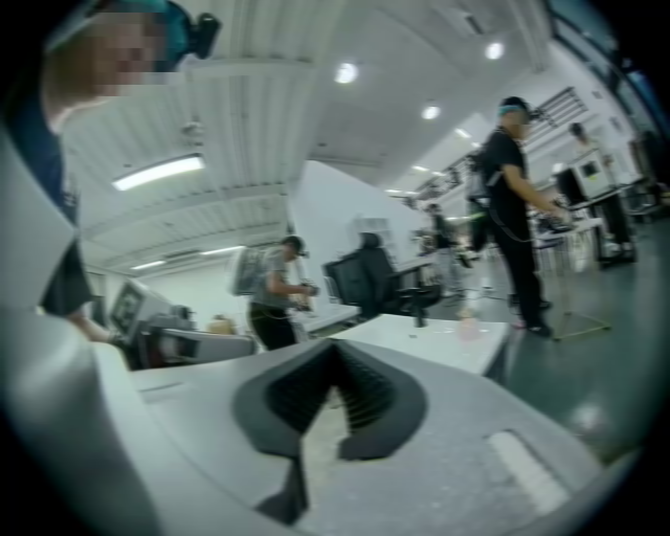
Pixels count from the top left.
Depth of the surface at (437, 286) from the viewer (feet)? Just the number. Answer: 4.5
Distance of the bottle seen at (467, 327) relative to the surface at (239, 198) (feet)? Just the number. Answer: 9.6
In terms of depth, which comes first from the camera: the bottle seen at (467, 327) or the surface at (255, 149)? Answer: bottle seen at (467, 327)
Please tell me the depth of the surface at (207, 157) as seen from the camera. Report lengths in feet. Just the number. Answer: 4.6
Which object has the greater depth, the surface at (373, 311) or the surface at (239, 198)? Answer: surface at (239, 198)
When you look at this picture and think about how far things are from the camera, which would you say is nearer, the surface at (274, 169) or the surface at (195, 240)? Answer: surface at (274, 169)
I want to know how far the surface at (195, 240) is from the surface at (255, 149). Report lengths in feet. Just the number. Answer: 10.0
